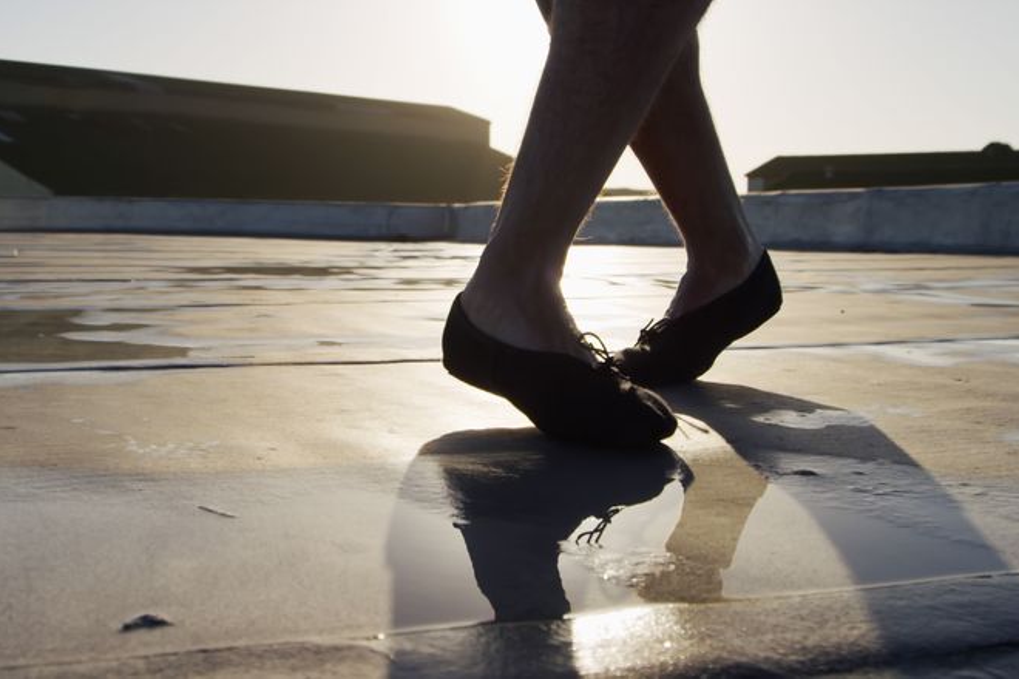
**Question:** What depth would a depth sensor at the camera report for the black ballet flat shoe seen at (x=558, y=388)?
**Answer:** In camera coordinates, the black ballet flat shoe seen at (x=558, y=388) has a depth of 1.34 m.

